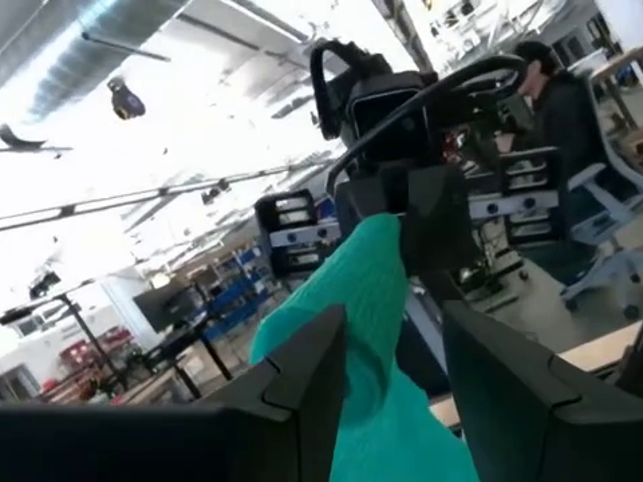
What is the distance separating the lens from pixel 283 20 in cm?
344.9

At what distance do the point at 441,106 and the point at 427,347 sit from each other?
2.11m

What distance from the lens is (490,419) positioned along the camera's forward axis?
0.08 meters

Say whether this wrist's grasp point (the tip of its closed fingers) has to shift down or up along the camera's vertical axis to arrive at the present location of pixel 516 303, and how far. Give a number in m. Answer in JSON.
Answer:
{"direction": "down", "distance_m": 0.403}

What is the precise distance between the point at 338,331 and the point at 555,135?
2.26m

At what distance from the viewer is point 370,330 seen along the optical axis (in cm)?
11.3

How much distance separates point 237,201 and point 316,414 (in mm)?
5378

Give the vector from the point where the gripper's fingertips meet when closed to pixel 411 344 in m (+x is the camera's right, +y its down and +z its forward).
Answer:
(0.462, 0.530, 2.154)

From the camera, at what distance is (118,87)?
3.39m

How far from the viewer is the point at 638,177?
1846 millimetres

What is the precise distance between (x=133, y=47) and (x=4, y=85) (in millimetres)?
716

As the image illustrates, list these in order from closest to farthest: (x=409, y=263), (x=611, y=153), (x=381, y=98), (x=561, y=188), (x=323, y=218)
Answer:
(x=409, y=263), (x=561, y=188), (x=381, y=98), (x=323, y=218), (x=611, y=153)

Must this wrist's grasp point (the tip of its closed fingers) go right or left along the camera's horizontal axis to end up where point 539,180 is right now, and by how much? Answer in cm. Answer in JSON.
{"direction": "right", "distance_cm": 10.2}

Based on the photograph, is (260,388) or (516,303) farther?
(516,303)

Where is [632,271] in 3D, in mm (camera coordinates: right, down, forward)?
(1617, 157, 2107)

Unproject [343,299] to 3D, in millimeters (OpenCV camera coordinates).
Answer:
(6, 16, 118)

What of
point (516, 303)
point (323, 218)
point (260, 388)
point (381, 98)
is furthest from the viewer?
point (516, 303)

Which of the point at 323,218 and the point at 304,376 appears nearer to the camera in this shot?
the point at 304,376

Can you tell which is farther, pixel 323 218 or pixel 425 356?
pixel 425 356

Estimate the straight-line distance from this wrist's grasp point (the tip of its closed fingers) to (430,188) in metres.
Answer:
0.12

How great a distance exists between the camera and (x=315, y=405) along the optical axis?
2.49 inches

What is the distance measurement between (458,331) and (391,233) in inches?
3.48

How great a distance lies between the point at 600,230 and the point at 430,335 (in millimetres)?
987

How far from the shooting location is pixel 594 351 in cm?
60.0

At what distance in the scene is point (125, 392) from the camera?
344.1 cm

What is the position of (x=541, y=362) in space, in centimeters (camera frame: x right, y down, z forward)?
(3.6, 2.0, 6.8)

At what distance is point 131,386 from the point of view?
362.0cm
